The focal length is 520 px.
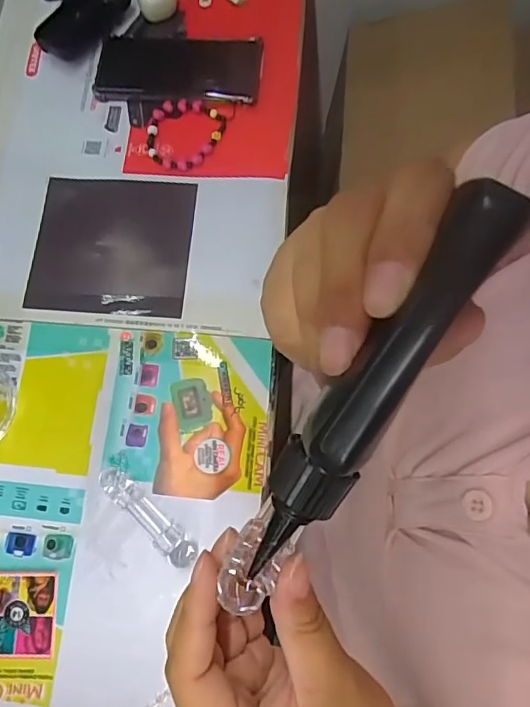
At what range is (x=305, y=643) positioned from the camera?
0.629ft

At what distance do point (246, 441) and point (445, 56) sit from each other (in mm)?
572

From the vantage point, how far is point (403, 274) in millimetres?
152

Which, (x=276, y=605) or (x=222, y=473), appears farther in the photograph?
(x=222, y=473)

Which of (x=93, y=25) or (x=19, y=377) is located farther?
(x=93, y=25)

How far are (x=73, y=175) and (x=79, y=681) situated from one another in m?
0.446

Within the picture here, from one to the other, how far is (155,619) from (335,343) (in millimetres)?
309

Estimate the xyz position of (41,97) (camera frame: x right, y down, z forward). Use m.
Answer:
(-0.229, -0.258, 0.523)

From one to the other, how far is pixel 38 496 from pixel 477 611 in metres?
0.320

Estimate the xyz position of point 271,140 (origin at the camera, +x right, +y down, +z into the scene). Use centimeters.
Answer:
(0.3, -20.6, 53.5)

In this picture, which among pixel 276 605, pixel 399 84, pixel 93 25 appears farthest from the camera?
pixel 399 84

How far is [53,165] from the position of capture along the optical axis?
0.503 m

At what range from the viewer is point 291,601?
0.191 meters

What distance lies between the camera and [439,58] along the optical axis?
2.324ft

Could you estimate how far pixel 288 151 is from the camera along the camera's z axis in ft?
1.695

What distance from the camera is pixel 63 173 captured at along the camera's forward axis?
0.502 m

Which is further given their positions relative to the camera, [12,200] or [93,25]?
[93,25]

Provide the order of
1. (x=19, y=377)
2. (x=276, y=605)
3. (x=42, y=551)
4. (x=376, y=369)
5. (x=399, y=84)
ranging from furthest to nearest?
(x=399, y=84) > (x=19, y=377) > (x=42, y=551) > (x=276, y=605) > (x=376, y=369)

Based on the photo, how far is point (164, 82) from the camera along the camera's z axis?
1.952 feet

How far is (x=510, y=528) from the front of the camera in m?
0.258

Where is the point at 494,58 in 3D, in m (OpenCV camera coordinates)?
(0.284, -0.371, 0.739)

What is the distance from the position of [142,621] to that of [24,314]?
280 mm

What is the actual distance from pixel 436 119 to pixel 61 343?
0.613 metres
